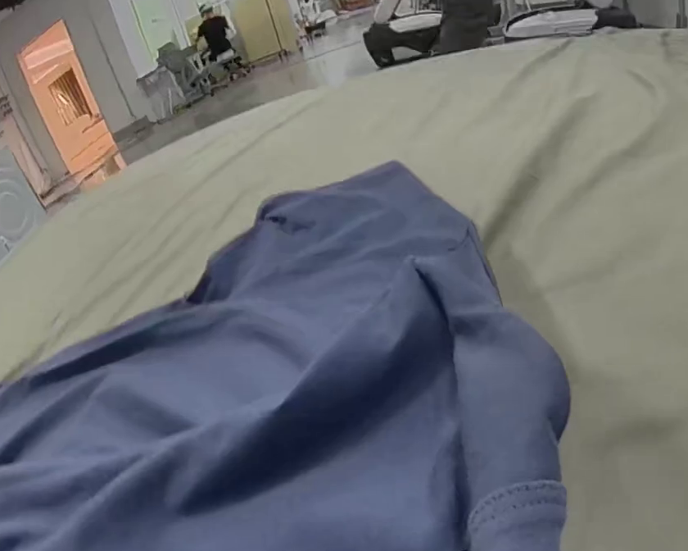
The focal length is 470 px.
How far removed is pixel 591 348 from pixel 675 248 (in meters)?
0.100

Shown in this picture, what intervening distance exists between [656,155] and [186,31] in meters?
8.760

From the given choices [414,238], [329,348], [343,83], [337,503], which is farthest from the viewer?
[343,83]

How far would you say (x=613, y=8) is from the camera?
202.0 centimetres

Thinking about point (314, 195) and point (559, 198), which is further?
point (314, 195)

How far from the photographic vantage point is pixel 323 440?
0.540ft

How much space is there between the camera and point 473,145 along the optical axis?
437 millimetres

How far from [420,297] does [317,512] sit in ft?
0.298

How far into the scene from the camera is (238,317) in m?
0.302

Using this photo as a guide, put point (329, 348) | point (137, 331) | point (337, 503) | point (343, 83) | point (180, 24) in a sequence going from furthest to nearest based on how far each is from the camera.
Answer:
point (180, 24) → point (343, 83) → point (137, 331) → point (329, 348) → point (337, 503)

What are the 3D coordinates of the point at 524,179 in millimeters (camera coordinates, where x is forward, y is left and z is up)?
(345, -136, 79)

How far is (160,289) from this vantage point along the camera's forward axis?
421 millimetres

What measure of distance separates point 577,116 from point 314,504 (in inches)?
17.87

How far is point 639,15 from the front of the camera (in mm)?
3039

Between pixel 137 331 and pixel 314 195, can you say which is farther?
pixel 314 195

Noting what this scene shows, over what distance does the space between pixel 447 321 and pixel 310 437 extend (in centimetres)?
6.8

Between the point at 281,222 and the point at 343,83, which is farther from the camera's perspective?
the point at 343,83

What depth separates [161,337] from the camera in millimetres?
328

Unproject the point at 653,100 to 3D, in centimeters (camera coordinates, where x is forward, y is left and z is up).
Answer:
(42.9, -32.6, 21.8)

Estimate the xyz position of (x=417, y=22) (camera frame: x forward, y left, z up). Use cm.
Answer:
(353.5, -44.9, 209.0)

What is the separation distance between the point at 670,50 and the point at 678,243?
25.83 inches

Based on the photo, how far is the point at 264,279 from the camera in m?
0.333

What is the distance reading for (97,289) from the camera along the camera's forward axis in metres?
0.505
